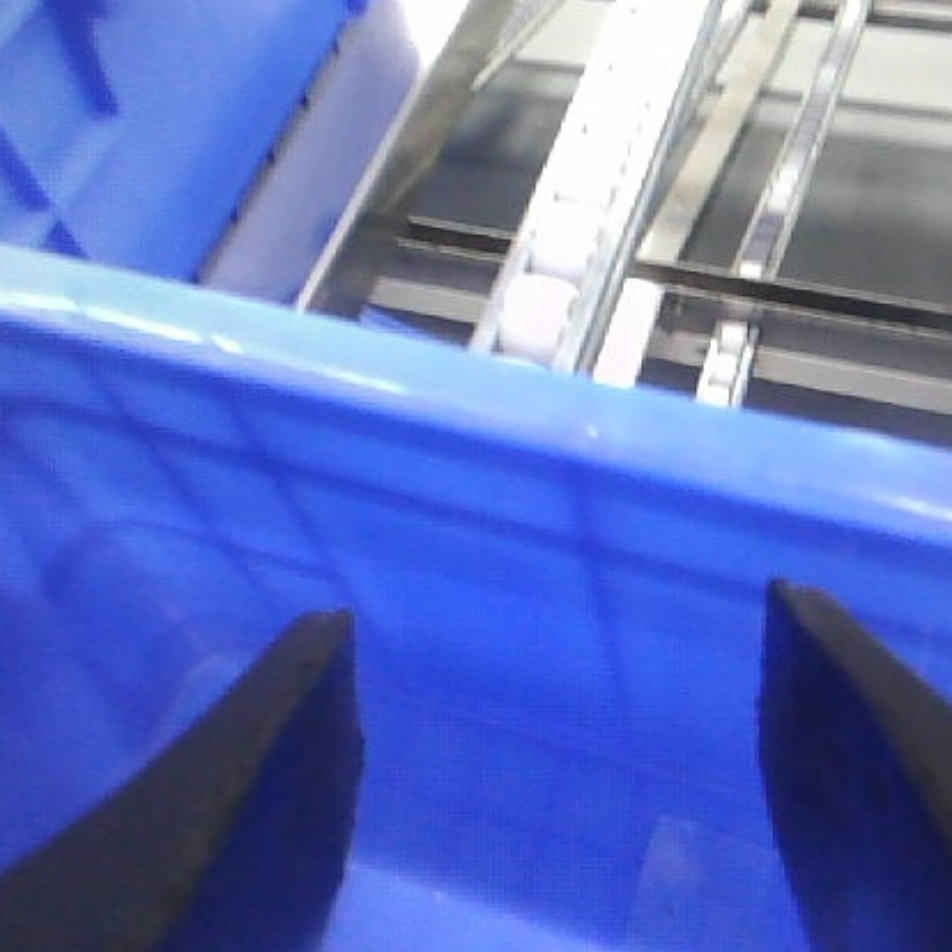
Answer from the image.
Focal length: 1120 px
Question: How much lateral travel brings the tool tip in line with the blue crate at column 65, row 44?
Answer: Probably 126mm to the left.

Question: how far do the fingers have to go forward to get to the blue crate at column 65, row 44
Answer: 214mm forward.

